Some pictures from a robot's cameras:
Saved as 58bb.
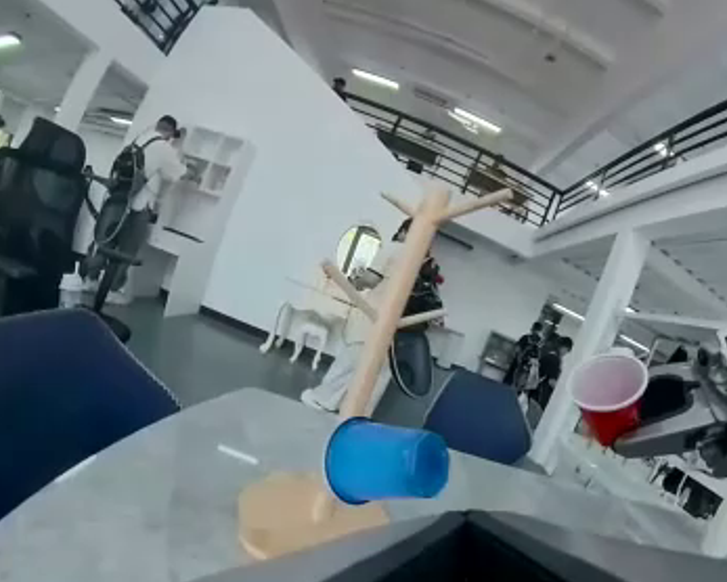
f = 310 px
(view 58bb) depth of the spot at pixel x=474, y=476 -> 0.45m
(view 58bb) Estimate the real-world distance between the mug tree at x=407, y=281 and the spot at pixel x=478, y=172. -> 5.31m
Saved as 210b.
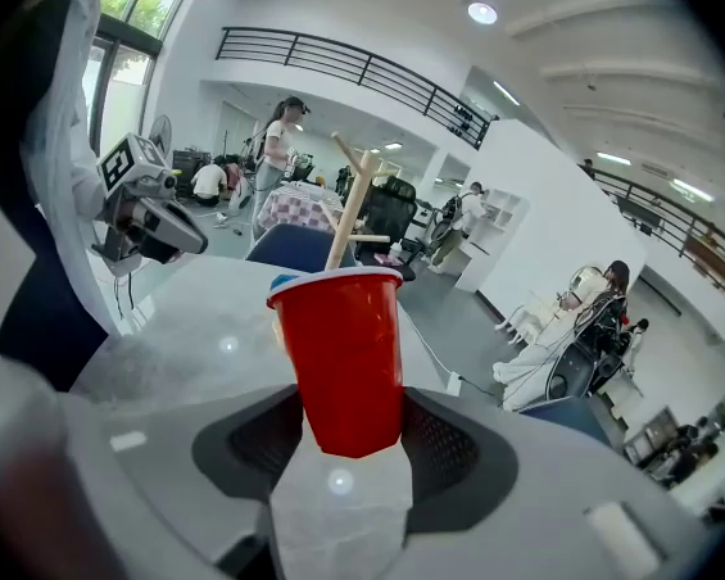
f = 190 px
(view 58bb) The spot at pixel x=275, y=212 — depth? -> 3.57m
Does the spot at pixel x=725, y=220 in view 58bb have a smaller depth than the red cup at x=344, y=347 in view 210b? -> No
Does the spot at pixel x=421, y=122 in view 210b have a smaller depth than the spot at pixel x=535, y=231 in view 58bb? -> Yes
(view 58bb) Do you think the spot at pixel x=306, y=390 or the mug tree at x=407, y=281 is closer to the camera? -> The mug tree at x=407, y=281
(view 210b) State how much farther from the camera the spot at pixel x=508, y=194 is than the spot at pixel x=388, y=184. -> 1.13m
